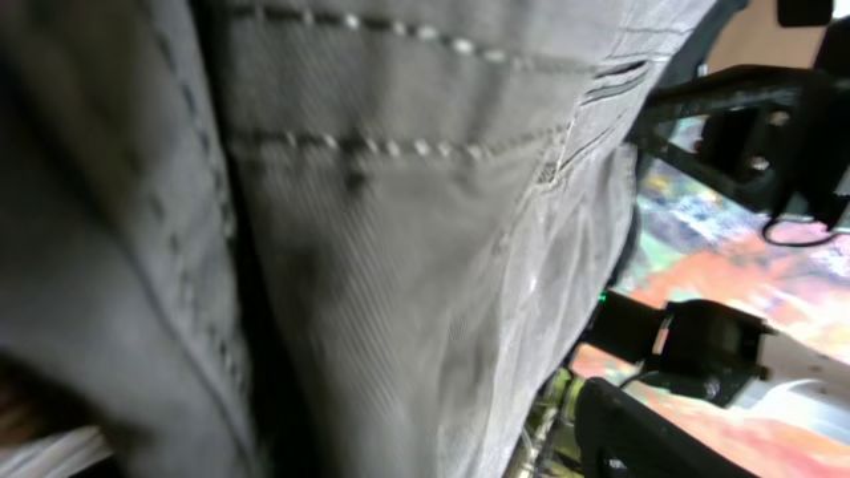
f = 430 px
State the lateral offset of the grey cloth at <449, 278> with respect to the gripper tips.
5 millimeters right

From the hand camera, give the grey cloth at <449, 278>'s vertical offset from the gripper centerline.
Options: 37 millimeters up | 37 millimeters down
37 millimeters up

